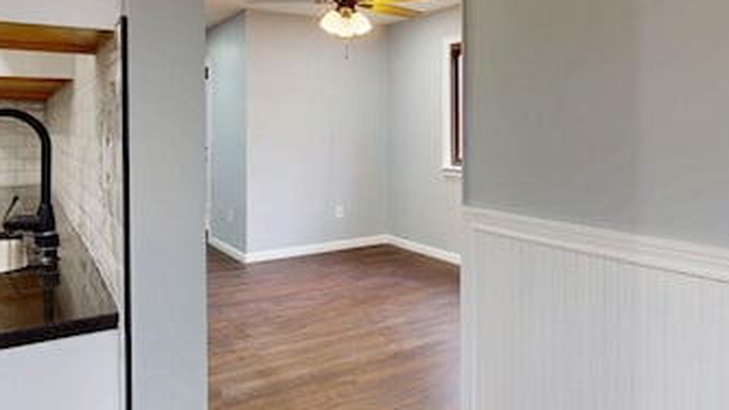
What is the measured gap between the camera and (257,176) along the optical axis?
227 inches

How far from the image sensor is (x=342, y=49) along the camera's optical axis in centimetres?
603

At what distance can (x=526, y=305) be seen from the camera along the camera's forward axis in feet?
5.92

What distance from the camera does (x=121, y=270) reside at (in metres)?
1.22

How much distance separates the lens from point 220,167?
645 cm

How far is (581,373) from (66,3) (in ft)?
4.84

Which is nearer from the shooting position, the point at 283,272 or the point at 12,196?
the point at 12,196

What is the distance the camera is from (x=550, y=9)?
5.31 ft

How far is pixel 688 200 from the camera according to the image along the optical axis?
4.26 ft

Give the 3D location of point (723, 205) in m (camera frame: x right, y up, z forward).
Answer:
(0.78, 0.00, 1.23)

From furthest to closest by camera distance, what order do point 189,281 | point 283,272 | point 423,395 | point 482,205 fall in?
point 283,272
point 423,395
point 482,205
point 189,281

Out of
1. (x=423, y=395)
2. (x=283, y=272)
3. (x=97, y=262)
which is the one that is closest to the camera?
(x=97, y=262)

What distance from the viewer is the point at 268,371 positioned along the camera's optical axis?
3260 mm

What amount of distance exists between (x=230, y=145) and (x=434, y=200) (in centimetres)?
207

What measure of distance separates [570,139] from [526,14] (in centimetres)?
41

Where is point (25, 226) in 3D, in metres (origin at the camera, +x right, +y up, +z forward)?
(-0.92, -0.05, 1.83)

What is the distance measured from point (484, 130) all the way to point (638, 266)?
2.29 ft

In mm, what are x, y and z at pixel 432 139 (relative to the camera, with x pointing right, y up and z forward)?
(670, 639, 5700)

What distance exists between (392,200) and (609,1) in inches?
196

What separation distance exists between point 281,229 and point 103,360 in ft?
15.4

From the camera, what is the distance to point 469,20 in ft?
6.42

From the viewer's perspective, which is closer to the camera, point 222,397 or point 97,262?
point 97,262

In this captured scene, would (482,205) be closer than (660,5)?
No
